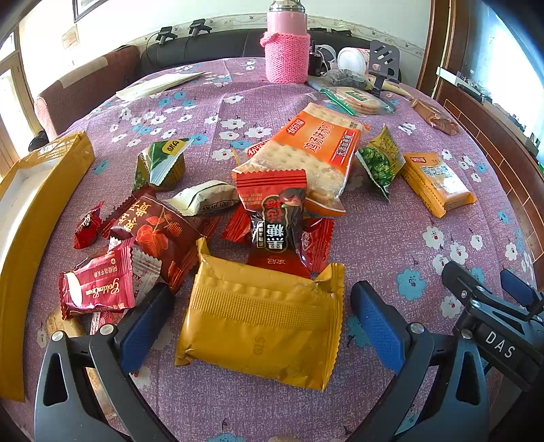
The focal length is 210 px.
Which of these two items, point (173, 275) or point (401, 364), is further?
point (173, 275)

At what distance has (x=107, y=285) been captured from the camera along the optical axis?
7.9cm

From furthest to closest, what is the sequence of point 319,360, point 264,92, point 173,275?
point 264,92 → point 173,275 → point 319,360

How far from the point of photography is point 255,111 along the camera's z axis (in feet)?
0.743

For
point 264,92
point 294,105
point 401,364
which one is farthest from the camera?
point 264,92

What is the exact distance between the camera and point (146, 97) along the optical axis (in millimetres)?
247

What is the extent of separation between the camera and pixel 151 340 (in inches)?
3.17

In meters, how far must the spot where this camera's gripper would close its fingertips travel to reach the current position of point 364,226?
0.079

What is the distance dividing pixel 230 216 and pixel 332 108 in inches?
8.51

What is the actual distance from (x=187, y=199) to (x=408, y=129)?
0.297 metres

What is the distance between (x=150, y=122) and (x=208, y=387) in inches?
11.83

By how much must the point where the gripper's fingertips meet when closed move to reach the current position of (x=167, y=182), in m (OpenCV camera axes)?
(-0.071, -0.066, 0.017)

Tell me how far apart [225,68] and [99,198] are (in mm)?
423

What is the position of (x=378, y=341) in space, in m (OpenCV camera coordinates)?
(0.051, 0.052, 0.070)

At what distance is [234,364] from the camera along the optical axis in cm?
6.8

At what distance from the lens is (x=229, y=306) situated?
0.249 ft

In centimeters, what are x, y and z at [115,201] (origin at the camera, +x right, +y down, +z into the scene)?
(-12.8, -1.9, 15.1)

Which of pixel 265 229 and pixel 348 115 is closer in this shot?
pixel 265 229

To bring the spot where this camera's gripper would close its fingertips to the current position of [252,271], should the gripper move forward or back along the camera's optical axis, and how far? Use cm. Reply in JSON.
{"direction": "back", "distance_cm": 4.6}

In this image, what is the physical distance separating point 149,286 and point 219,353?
0.049 meters

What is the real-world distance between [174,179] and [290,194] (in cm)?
9.8

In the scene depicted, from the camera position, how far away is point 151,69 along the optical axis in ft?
3.335

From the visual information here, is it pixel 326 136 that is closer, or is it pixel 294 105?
pixel 326 136

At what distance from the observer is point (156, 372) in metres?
0.080

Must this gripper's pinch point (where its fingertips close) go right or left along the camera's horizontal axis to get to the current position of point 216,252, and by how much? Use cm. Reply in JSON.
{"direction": "left", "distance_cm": 2.7}

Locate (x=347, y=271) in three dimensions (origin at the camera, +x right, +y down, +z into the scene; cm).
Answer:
(5.1, 2.9, 11.5)

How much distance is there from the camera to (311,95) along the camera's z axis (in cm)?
25.5
